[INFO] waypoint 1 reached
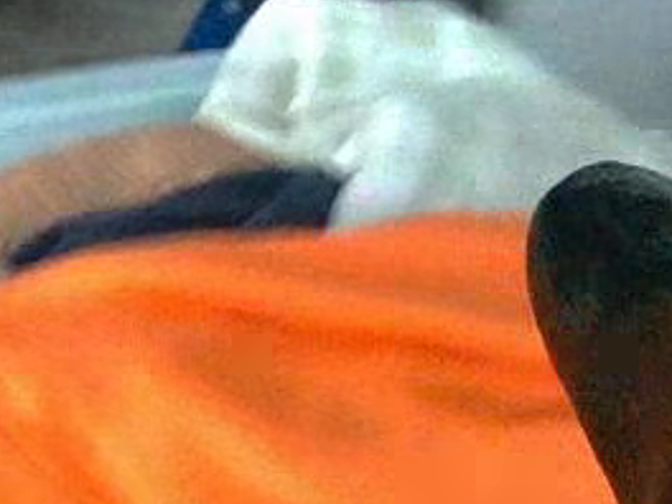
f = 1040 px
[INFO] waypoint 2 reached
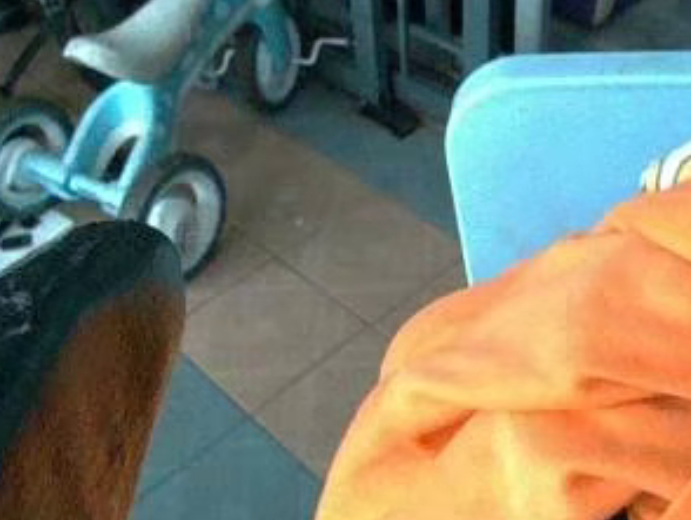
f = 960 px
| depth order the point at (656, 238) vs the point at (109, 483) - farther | point at (656, 238) |
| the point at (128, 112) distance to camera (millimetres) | 1188 |
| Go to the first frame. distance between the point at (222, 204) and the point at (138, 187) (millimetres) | 43 |
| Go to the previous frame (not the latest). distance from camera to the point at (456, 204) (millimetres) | 257 |
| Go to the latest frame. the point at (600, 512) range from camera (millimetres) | 183 |
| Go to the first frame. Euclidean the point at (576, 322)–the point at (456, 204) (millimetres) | 159 |
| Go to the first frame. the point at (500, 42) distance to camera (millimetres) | 387 |
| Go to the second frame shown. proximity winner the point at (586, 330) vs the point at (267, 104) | point at (586, 330) |
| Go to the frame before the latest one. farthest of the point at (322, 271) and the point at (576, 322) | point at (322, 271) |
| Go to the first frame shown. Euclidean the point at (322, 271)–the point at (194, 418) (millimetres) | 42 |
